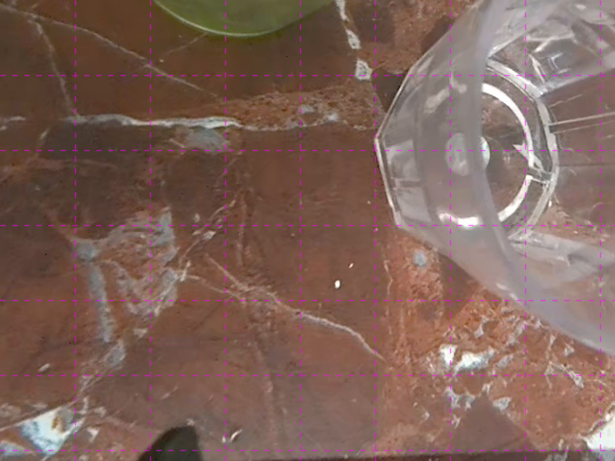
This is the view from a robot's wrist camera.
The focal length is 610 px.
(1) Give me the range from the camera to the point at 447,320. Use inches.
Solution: 7.8 inches.
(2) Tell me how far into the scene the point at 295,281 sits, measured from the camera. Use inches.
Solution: 7.5 inches.
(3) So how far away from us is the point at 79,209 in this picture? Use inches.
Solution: 7.1 inches.
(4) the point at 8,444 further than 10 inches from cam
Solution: No.
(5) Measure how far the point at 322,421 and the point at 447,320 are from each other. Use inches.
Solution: 1.8 inches.
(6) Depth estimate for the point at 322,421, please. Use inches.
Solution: 7.6 inches.
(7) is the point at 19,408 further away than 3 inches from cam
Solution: Yes.
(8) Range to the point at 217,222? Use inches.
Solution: 7.3 inches.
